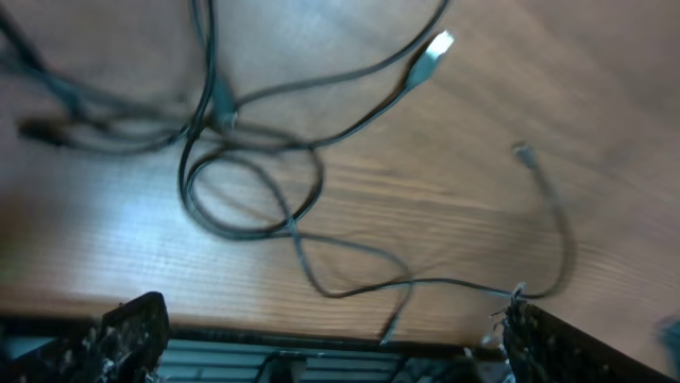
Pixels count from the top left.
### what sideways move puts the gripper in line with the small plug at pixel (423, 67) in m? Just the number. Use signs: + is right.
+0.065

### How far must the end effector move forward until its tips are level with the small plug at pixel (423, 67) in m? Just the number.
0.215

### Which one, up or down in the camera frame, makes the tool point straight at the small plug at pixel (423, 67)?
up

